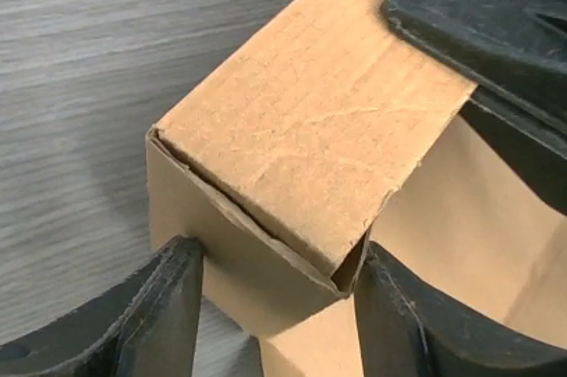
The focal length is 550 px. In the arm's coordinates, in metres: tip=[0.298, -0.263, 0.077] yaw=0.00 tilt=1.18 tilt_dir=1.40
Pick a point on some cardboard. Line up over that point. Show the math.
Cardboard: pixel (277, 164)
Where the gripper would land: (277, 254)
Gap right in the image ≈ -0.014 m
Gap up in the image ≈ 0.014 m
Image right, in the arm's axes = (cos(yaw), sin(yaw)) = (cos(0.00), sin(0.00)) = (1.000, 0.000)
Image up, in the arm's axes = (-sin(yaw), cos(yaw)) = (0.000, 1.000)
Move = gap right × image right + gap up × image up = -0.014 × (1.000, 0.000) + 0.014 × (0.000, 1.000) = (-0.014, 0.014) m
New position = tip + move = (0.298, -0.263) + (-0.014, 0.014) = (0.284, -0.249) m
Distance to move = √((-0.014)² + 0.014²) = 0.01980 m
Lined up already (within 0.02 m)? 0.01980 < 0.02, so yes
